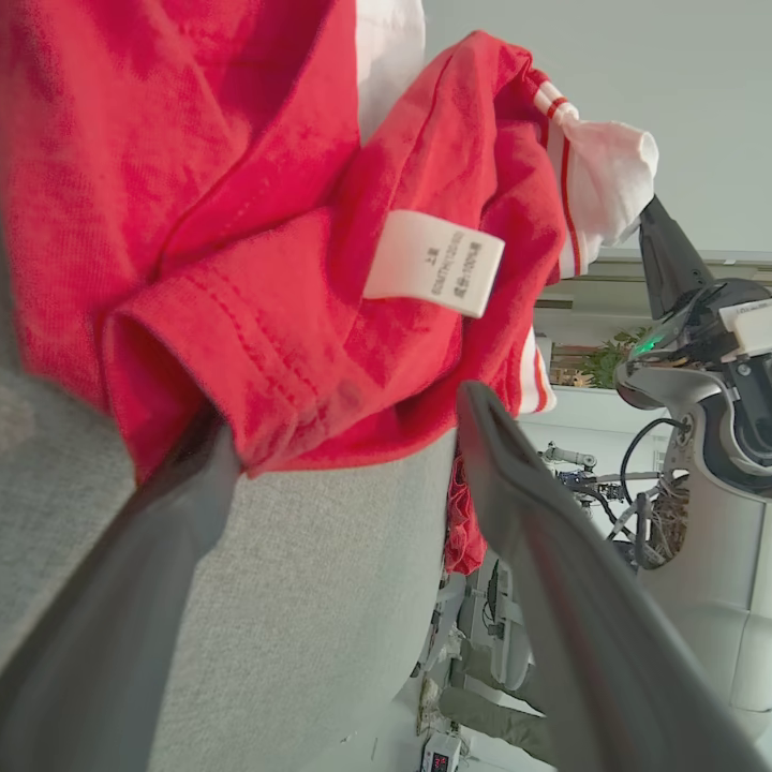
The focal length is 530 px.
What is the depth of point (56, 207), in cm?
6.5
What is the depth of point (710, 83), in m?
0.593
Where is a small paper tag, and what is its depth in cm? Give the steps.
Pixel: (435, 261)
Edges: (375, 250), (492, 283)
Size in pixels = sqrt((492 - 375)^2 + (283 - 250)^2) = 122 px
Actual size ≈ 2.7 cm
Depth = focal length * actual size / size in pixels = 530 * 2.7 / 122 = 11.7 cm
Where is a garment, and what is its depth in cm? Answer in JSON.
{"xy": [197, 191], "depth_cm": 8.8}
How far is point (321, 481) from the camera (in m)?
0.207
